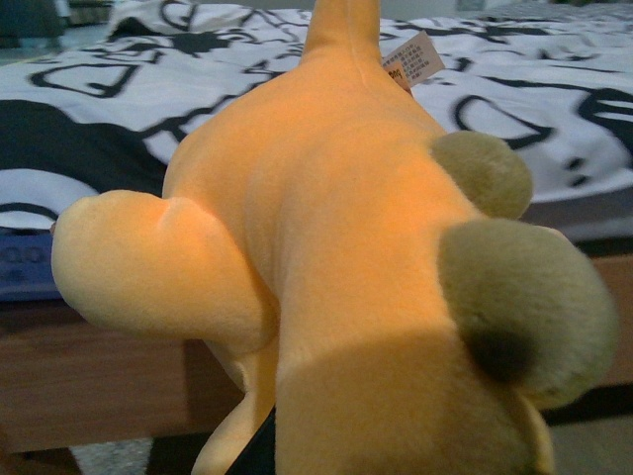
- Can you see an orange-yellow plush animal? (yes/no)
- yes
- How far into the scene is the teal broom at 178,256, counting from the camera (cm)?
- I can't tell, because I don't see any teal broom.
